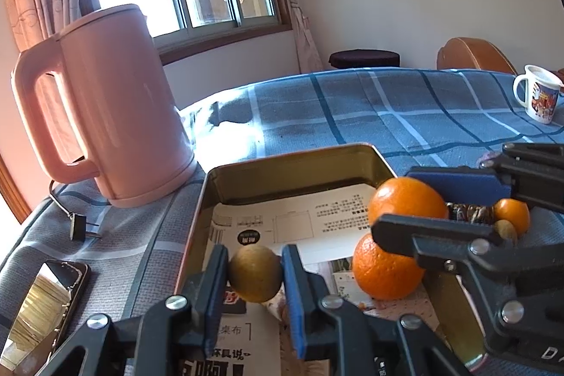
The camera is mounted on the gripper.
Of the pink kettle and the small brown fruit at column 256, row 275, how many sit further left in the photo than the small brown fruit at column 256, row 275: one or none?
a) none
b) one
b

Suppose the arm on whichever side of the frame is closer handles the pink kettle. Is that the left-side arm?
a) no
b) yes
b

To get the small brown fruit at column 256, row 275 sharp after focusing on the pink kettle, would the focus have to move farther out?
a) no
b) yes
a

